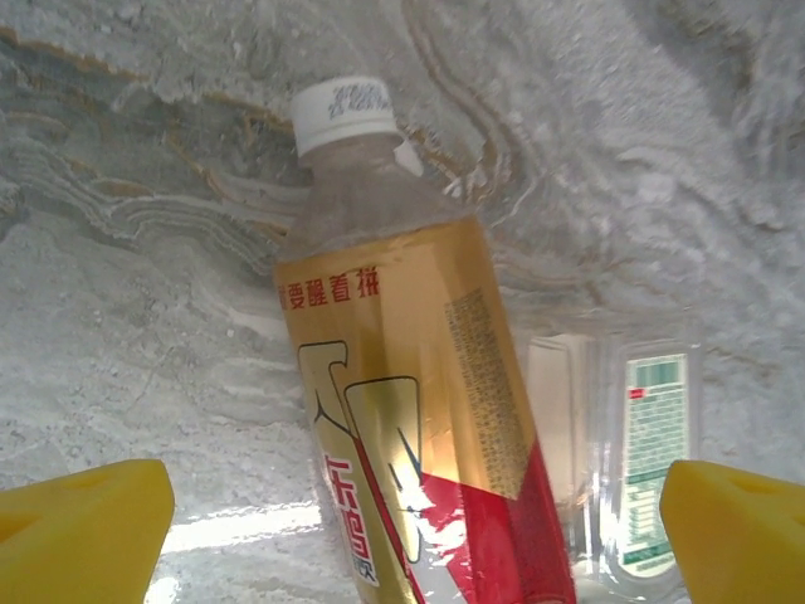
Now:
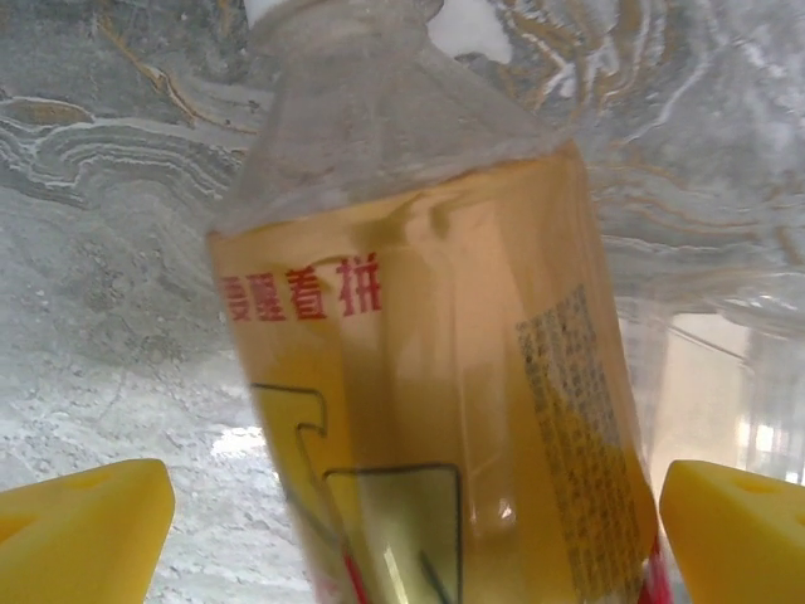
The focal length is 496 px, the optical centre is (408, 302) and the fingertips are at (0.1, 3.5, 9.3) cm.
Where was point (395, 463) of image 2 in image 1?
[385, 376]
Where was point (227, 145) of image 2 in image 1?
[242, 216]
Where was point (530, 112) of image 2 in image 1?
[447, 200]
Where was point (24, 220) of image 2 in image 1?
[93, 260]
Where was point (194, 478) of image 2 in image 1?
[195, 461]
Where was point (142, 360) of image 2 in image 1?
[166, 365]
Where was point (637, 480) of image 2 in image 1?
[520, 404]
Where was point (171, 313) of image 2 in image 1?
[192, 330]
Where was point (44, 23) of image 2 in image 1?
[131, 135]
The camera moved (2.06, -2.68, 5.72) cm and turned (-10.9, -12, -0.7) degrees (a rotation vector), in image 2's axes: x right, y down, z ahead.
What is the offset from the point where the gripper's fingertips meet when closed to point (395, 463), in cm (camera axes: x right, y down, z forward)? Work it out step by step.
Match in image 1: (385, 376)
Lens distortion: small
Corrected for the turn = (385, 376) rotated by (10.9, 12, 0.7) degrees = (489, 281)
Shift in y = 281 - 463 = -182 px
Pixels from centre = 281 - 302 = -21 px
Depth = (focal length * move down - pixels from centre * move ahead) / shift = (496 * (-2.68) - (-21) * 5.72) / (-182) = (-1329.28 - (-120.12)) / (-182) = -1209.16 / (-182) = 6.6 cm
Right of the camera = (x - centre x) * depth / focal length = (395 - 408) * 6.6 / 496 = -0.2 cm
Down from the camera = (y - centre y) * depth / focal length = (463 - 302) * 6.6 / 496 = 2.1 cm
Offset = (right, down, depth) - fingertips = (-0.2, 2.1, 6.6) - (0.1, 3.5, 9.3) = (-0.3, -1.4, -2.7) cm
If I closed now, would that point be between the fingertips? no
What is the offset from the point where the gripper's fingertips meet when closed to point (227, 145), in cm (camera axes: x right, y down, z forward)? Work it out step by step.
Match in image 1: (242, 216)
Lens distortion: small
Corrected for the turn = (242, 216) rotated by (10.9, 12, 0.7) degrees = (348, 119)
Shift in x = 348 - 227 = 121 px
Pixels from centre = 348 - 408 = -60 px
Depth = (focal length * move right - pixels from centre * move ahead) / shift = (496 * 2.06 - (-60) * 5.72) / 121 = (1021.76 - (-343.2)) / 121 = 1364.96 / 121 = 11.3 cm
Right of the camera = (x - centre x) * depth / focal length = (227 - 408) * 11.3 / 496 = -4.1 cm
Down from the camera = (y - centre y) * depth / focal length = (145 - 302) * 11.3 / 496 = -3.6 cm
Offset = (right, down, depth) - fingertips = (-4.1, -3.6, 11.3) - (0.1, 3.5, 9.3) = (-4.2, -7.1, 2.0) cm
If I closed now, would that point be between the fingertips? no
